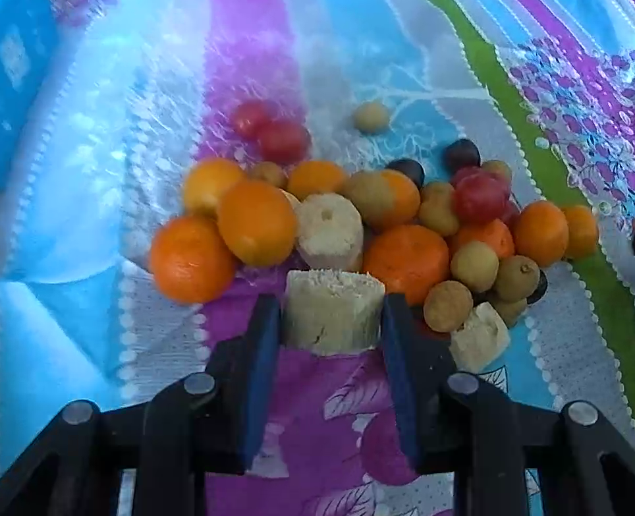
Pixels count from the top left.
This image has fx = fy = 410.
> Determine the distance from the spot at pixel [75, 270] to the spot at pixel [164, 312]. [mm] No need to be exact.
52 mm.
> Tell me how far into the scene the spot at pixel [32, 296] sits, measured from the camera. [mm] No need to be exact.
157 mm.
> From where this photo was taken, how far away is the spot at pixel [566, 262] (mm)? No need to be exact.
243 mm.
